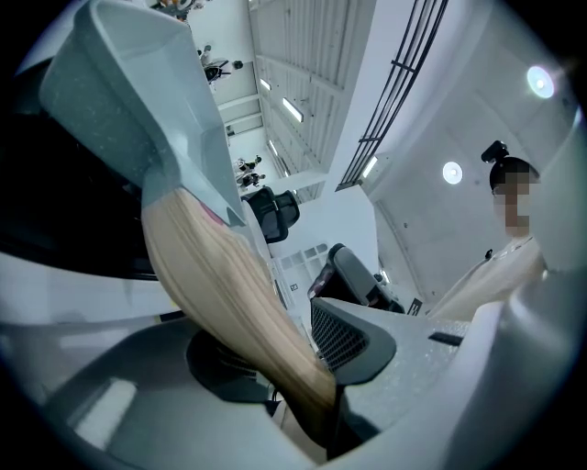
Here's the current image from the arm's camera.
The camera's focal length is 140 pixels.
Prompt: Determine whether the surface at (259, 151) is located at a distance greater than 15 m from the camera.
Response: no

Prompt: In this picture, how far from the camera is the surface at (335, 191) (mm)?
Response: 5145 mm

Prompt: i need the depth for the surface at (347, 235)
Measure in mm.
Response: 4750 mm

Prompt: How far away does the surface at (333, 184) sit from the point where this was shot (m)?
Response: 4.399 m

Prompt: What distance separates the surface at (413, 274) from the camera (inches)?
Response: 255.5 in

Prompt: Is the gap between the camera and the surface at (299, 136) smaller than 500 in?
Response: yes

